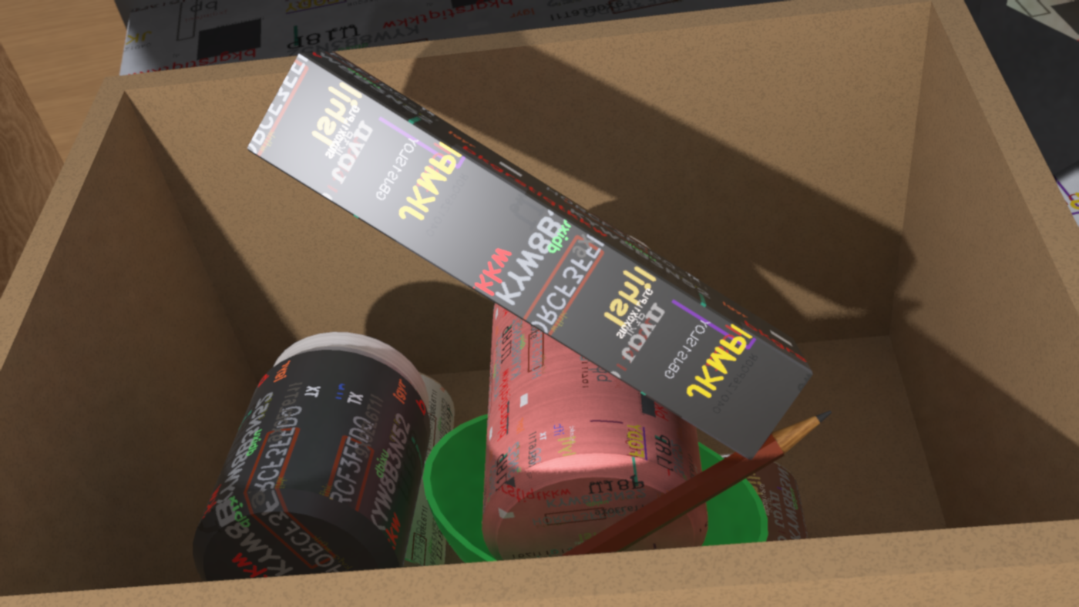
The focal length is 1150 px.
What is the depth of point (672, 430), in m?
0.438
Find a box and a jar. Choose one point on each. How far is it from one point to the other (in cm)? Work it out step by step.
Box: at (531, 250), depth ≈ 39.5 cm
Jar: at (321, 466), depth ≈ 44.4 cm
Difference in the image plane ≈ 11.5 cm
Depth difference = 44.4 - 39.5 = 4.9 cm
Total distance = √(difference in the image plane² + depth difference²) = √(11.5² + 4.9²) = 12.5 cm
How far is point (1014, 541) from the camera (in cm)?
31.9
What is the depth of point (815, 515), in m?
0.586
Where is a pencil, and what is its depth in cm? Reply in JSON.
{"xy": [694, 492], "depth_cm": 40.9}
